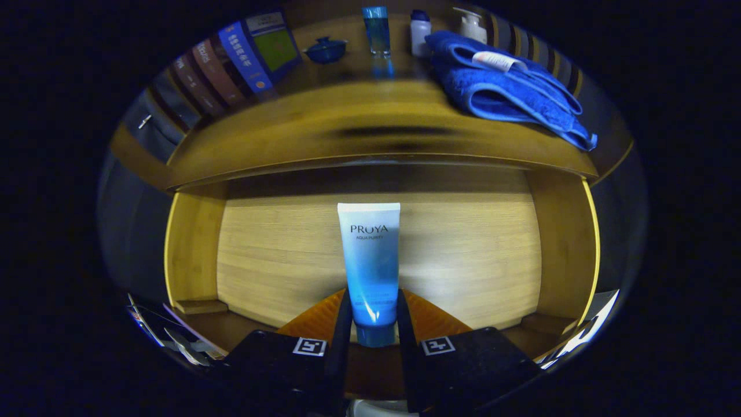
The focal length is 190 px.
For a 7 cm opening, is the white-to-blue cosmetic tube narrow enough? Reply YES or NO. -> YES
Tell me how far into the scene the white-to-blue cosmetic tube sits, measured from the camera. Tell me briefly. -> 11.0 cm, roughly.
